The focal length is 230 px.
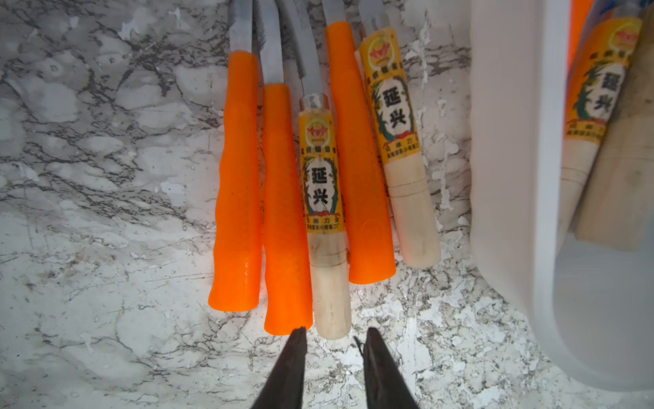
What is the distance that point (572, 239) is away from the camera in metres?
0.166

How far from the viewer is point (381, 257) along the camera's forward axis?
0.143 m

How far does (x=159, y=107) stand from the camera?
0.140 meters

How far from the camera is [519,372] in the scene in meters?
0.185

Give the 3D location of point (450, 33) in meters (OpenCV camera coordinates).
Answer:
(0.074, -0.101, 0.141)

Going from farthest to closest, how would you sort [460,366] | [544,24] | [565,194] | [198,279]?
[460,366] > [198,279] > [565,194] > [544,24]

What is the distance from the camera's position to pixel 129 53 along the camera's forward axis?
134 millimetres

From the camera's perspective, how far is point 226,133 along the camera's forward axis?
0.134 metres

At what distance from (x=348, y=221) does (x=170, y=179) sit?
0.117m

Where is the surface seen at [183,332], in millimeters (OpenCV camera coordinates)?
(-106, 84, 165)

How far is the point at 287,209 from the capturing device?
140mm

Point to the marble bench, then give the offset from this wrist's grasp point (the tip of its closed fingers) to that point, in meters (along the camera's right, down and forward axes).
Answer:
(106, 212), offset (-0.145, -0.048, 0.053)

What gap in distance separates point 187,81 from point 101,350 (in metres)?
0.187

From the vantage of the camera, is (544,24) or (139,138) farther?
(139,138)

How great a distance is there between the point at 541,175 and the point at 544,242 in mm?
24

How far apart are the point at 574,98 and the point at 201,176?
0.742 ft

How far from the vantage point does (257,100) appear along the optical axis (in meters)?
0.136

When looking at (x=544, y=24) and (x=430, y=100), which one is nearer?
(x=544, y=24)

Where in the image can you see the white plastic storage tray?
(510, 141)
